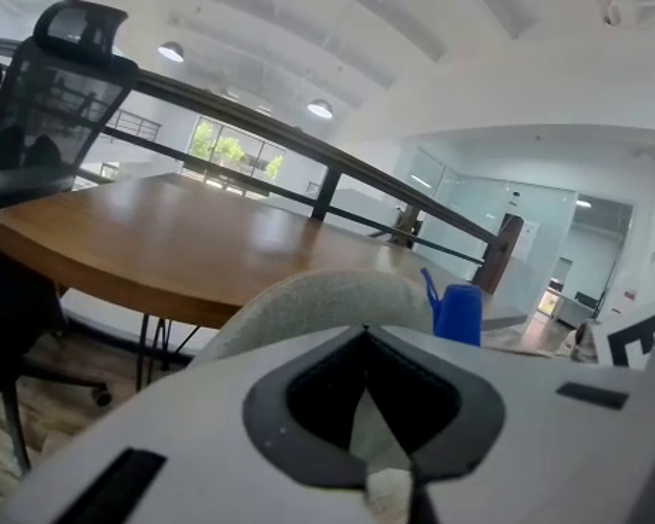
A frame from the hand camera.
Operator: What is the depth value of point (406, 104)?
Robot: The depth is 10 ft.
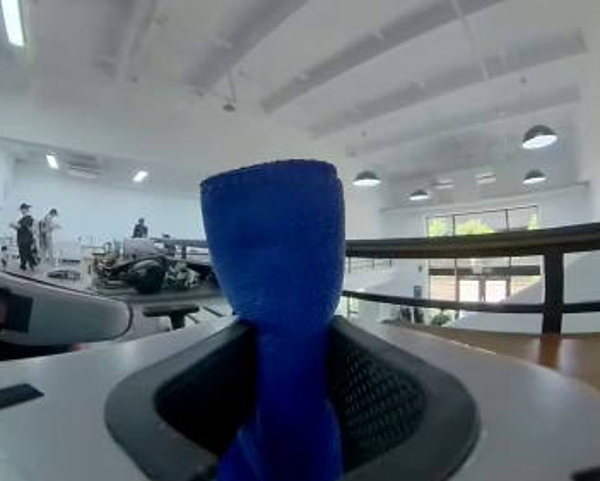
Operator: What is the depth value of point (182, 95)?
Robot: The depth is 12 ft.
